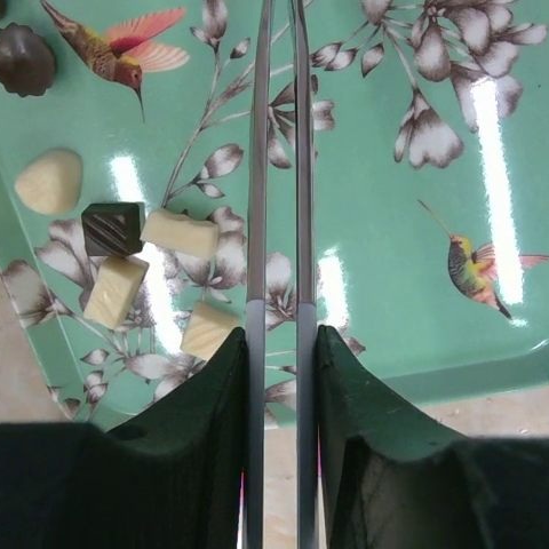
(1) Hooking the dark square near x=112, y=220 and towing it rightward across the picture would take it which way, toward the centre or away from the centre?
Solution: Toward the centre
(2) Suppose the dark square near x=112, y=220 gets nudged to the right in the picture; would it end up more centred?
Solution: Yes
